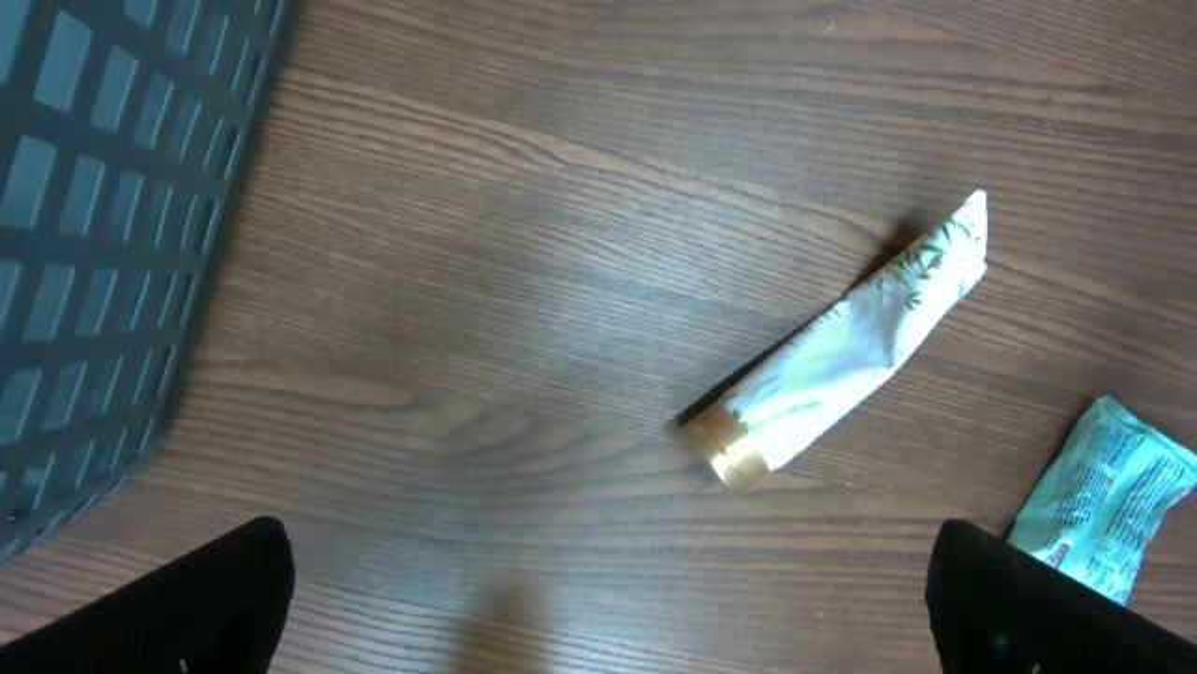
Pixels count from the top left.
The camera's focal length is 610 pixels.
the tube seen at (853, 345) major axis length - 202mm.
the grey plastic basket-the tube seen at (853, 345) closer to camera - The grey plastic basket.
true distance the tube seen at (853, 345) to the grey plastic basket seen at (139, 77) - 346mm.
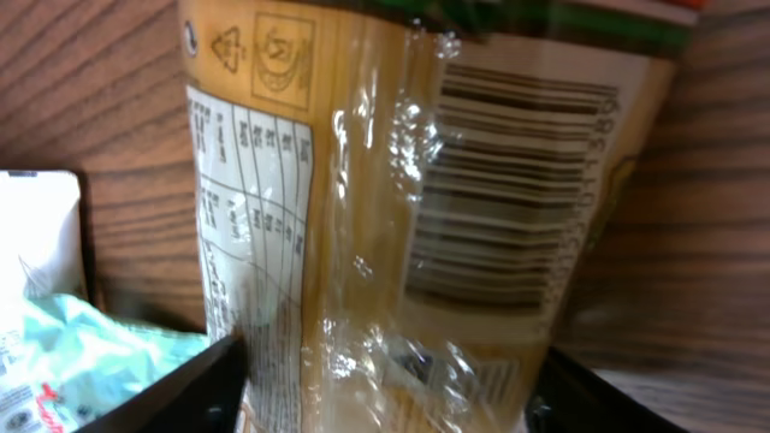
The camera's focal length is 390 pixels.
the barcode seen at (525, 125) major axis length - 34mm.
